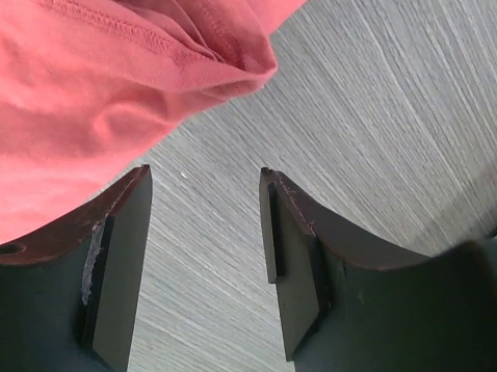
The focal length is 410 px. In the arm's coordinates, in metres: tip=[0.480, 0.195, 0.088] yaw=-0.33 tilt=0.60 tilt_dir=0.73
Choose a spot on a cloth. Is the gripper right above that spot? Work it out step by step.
Cloth: pixel (63, 19)
Where the gripper would land: (167, 121)
Error right in the picture ≈ -0.044 m
Error up in the picture ≈ 0.057 m
Picture right, in the arm's axes = (cos(yaw), sin(yaw)) = (cos(-0.33), sin(-0.33)) = (0.946, -0.324)
Picture up, in the arm's axes = (-sin(yaw), cos(yaw)) = (0.324, 0.946)
Move = error right * picture right + error up * picture up = -0.044 * (0.946, -0.324) + 0.057 * (0.324, 0.946) = (-0.023, 0.068) m
Goal = tip + move = (0.480, 0.195) + (-0.023, 0.068) = (0.457, 0.263) m
Distance to move = sqrt((-0.023)^2 + 0.068^2) = 0.072 m
Lined up (within 0.02 m)? 0.072 >= 0.02, so no
